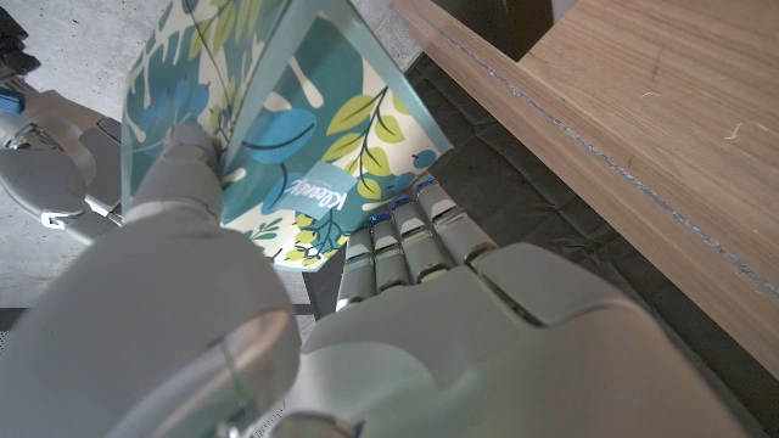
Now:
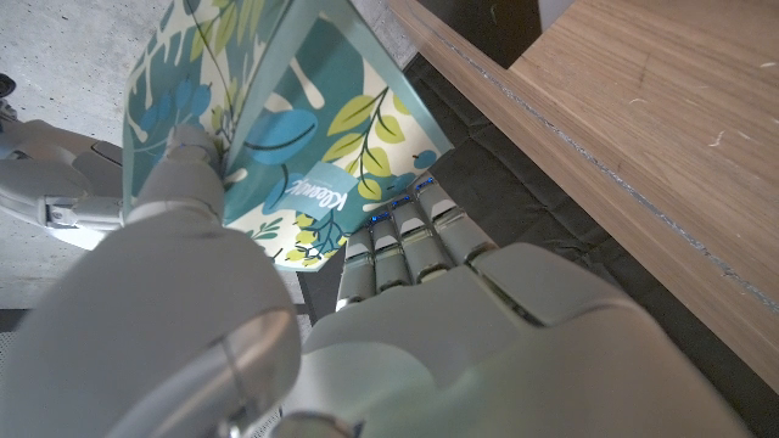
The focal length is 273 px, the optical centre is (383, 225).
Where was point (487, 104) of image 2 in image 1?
[493, 102]
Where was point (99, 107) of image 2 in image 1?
[108, 109]
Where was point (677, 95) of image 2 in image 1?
[692, 87]
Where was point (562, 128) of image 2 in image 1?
[571, 125]
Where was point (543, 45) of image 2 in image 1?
[551, 40]
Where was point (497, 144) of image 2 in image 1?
[503, 142]
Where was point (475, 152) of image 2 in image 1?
[480, 151]
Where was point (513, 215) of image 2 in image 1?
[519, 214]
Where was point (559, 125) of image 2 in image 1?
[567, 122]
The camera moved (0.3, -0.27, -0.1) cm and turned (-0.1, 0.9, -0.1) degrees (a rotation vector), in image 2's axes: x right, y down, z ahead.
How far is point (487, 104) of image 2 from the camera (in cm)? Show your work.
In image 1: (493, 102)
Lens distortion: small, but non-square pixels can throw off triangulation
Estimated depth ≈ 63.6 cm
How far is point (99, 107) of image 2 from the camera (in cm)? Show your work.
In image 1: (108, 109)
Lens distortion: small, but non-square pixels can throw off triangulation
Estimated depth ≈ 68.3 cm
